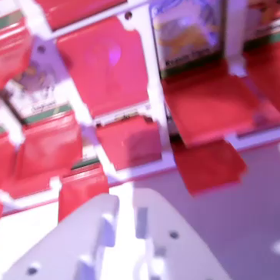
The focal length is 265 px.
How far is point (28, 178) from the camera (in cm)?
9.6
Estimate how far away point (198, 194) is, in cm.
11.5
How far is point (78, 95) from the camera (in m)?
0.107
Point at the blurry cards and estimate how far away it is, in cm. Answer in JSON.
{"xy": [182, 31], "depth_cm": 9.6}
